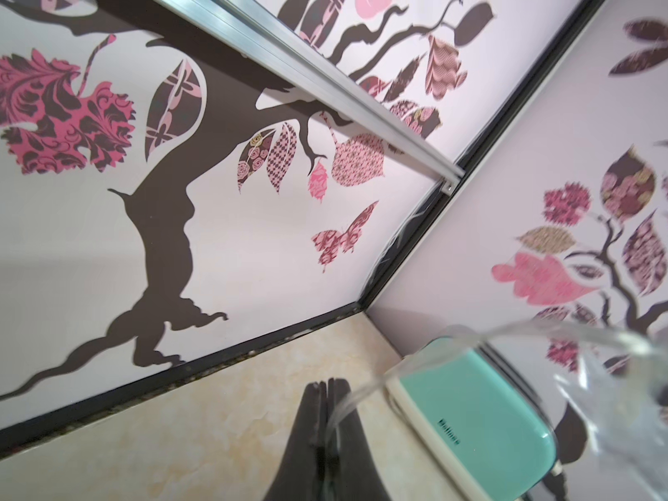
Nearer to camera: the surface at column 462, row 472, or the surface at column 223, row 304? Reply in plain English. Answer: The surface at column 223, row 304 is in front.
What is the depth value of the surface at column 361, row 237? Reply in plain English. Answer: Roughly 66.2 centimeters from the viewpoint.
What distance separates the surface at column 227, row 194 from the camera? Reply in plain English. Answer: Somewhere near 31.8 centimeters.
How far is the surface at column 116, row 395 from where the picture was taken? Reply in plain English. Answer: Somewhere near 35.6 centimeters.
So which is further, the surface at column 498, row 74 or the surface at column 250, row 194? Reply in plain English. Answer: Looks like the surface at column 498, row 74.
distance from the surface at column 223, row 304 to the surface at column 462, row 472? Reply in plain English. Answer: Somewhere around 50.6 centimeters.
